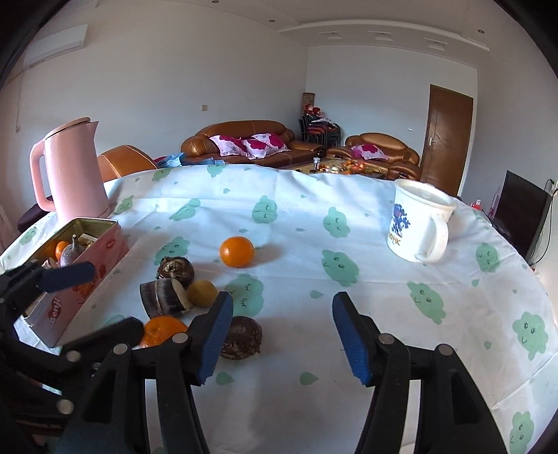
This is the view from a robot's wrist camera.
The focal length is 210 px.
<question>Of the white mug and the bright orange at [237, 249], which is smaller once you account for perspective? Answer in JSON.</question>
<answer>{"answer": "bright orange"}</answer>
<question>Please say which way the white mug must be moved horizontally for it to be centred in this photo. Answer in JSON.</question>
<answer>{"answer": "left"}</answer>
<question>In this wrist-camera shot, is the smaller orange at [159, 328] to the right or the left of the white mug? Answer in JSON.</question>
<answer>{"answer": "left"}</answer>
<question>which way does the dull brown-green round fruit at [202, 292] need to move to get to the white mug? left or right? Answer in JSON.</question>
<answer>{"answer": "right"}</answer>
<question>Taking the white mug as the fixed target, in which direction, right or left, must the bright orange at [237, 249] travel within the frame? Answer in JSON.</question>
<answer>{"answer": "right"}</answer>
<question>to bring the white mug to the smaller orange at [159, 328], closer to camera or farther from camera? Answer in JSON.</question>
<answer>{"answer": "closer"}</answer>
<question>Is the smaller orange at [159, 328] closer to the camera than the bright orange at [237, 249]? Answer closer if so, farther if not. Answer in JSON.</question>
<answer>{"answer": "closer"}</answer>
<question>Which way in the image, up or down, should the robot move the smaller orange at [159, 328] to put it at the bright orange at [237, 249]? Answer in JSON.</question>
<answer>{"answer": "up"}</answer>
